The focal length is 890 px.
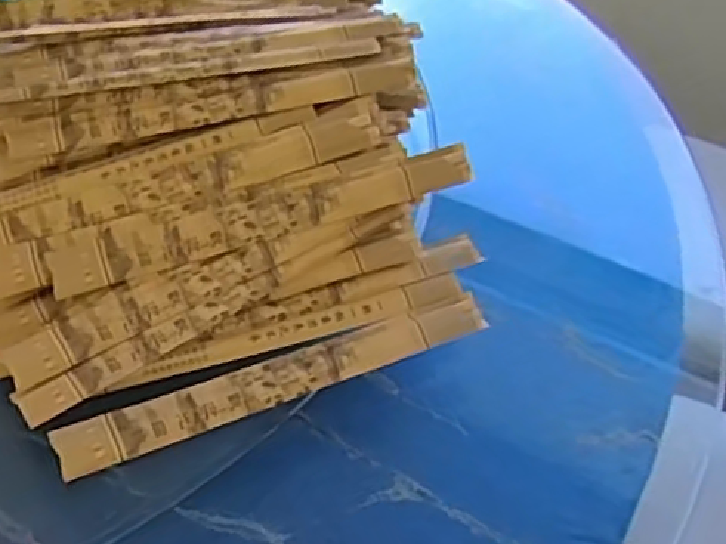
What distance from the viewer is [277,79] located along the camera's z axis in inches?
21.71

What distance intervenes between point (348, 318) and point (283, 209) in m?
0.07

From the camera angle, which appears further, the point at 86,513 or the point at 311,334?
the point at 311,334

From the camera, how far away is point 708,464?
0.84 m

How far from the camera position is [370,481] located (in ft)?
1.63

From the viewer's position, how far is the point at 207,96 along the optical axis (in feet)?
1.79

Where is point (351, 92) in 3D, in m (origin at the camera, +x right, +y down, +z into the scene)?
(-0.007, -0.112, 0.556)

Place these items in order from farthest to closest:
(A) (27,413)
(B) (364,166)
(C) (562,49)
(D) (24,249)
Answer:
(C) (562,49), (B) (364,166), (D) (24,249), (A) (27,413)

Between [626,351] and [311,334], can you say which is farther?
[626,351]

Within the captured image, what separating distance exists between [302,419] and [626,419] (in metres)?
0.20

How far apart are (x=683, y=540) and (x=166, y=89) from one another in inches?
23.14

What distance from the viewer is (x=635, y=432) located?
1.767ft

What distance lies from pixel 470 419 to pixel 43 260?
0.26m

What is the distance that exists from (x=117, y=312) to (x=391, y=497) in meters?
0.18

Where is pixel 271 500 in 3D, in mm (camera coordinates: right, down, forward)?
(-50, 124, 480)

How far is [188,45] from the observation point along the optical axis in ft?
1.83

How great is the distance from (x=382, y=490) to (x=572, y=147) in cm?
45.1

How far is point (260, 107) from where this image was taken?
0.54 metres

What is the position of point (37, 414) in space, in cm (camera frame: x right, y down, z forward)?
(-16.3, 7.2, 43.8)

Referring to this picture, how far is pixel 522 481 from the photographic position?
1.671 feet

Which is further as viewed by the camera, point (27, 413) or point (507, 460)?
point (507, 460)

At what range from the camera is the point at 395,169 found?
0.54 m

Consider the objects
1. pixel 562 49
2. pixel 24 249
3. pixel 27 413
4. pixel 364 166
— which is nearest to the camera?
pixel 27 413
